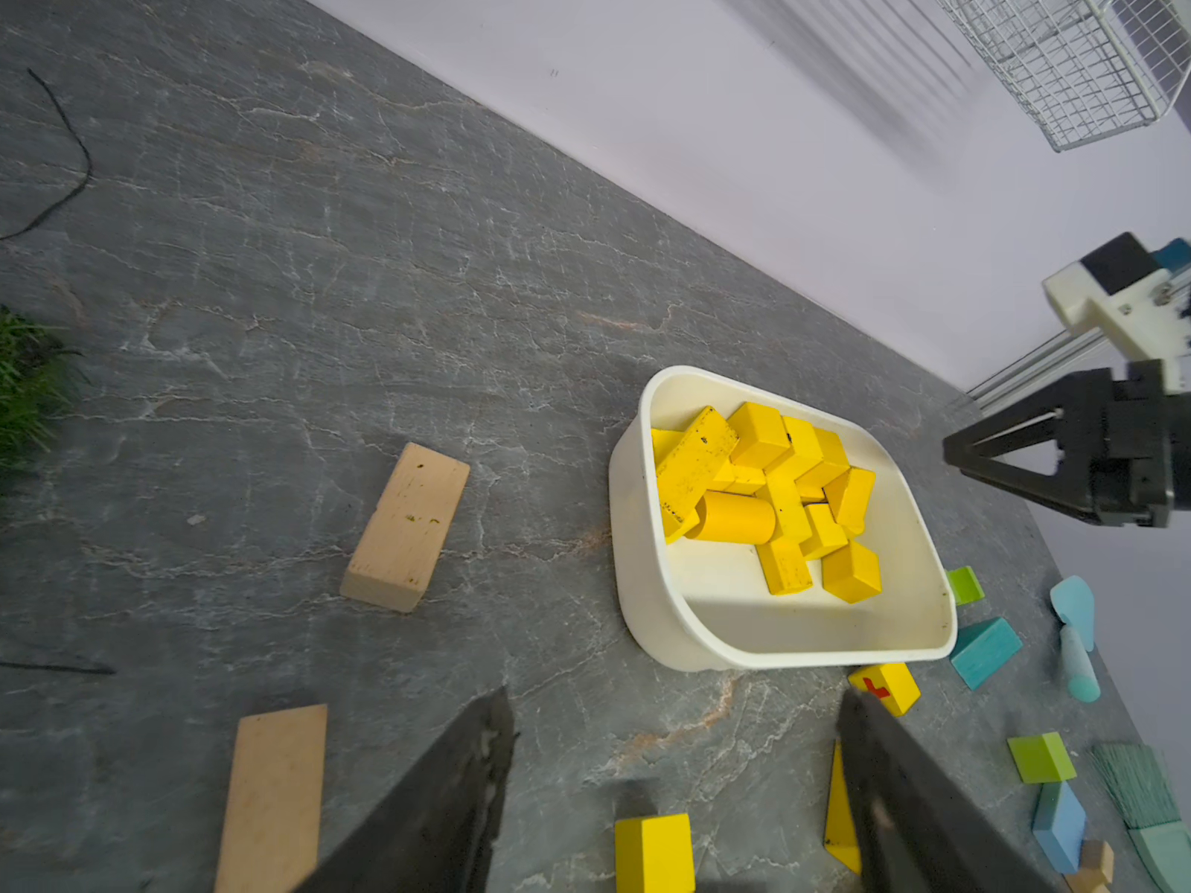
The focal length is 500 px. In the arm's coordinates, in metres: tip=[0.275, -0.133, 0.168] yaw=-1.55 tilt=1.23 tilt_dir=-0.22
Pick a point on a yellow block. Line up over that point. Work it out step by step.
Yellow block: at (654, 842)
Spot straight below the gripper: (439, 804)
Error right in the picture: about 0.082 m
Error up in the picture: about -0.010 m
Picture right, in the arm's axes = (cos(yaw), sin(yaw)) = (cos(-1.55), sin(-1.55)) = (0.021, -1.000)
Picture up, in the arm's axes = (-sin(yaw), cos(yaw)) = (1.000, 0.021)
Move = error right * picture right + error up * picture up = 0.082 * (0.021, -1.000) + (-0.010) * (1.000, 0.021) = (-0.008, -0.082) m
Goal = tip + move = (0.275, -0.133) + (-0.008, -0.082) = (0.267, -0.215) m
Length of the move = sqrt((-0.008)^2 + (-0.082)^2) = 0.082 m
Lined up to begin with (within 0.02 m)? 0.082 >= 0.02, so no
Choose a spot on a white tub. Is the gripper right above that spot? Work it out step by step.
White tub: at (808, 624)
Spot straight below the gripper: (439, 804)
Error right in the picture: about 0.216 m
Error up in the picture: about 0.108 m
Picture right, in the arm's axes = (cos(yaw), sin(yaw)) = (cos(-1.55), sin(-1.55)) = (0.021, -1.000)
Picture up, in the arm's axes = (-sin(yaw), cos(yaw)) = (1.000, 0.021)
Move = error right * picture right + error up * picture up = 0.216 * (0.021, -1.000) + 0.108 * (1.000, 0.021) = (0.113, -0.214) m
Goal = tip + move = (0.275, -0.133) + (0.113, -0.214) = (0.388, -0.347) m
Length of the move = sqrt(0.113^2 + (-0.214)^2) = 0.242 m
Lined up (within 0.02 m)? 0.242 >= 0.02, so no
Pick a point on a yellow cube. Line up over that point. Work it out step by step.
Yellow cube: at (888, 680)
Spot straight below the gripper: (439, 804)
Error right in the picture: about 0.257 m
Error up in the picture: about 0.074 m
Picture right, in the arm's axes = (cos(yaw), sin(yaw)) = (cos(-1.55), sin(-1.55)) = (0.021, -1.000)
Picture up, in the arm's axes = (-sin(yaw), cos(yaw)) = (1.000, 0.021)
Move = error right * picture right + error up * picture up = 0.257 * (0.021, -1.000) + 0.074 * (1.000, 0.021) = (0.079, -0.255) m
Goal = tip + move = (0.275, -0.133) + (0.079, -0.255) = (0.354, -0.388) m
Length of the move = sqrt(0.079^2 + (-0.255)^2) = 0.267 m
Lined up to begin with (within 0.02 m)? 0.267 >= 0.02, so no
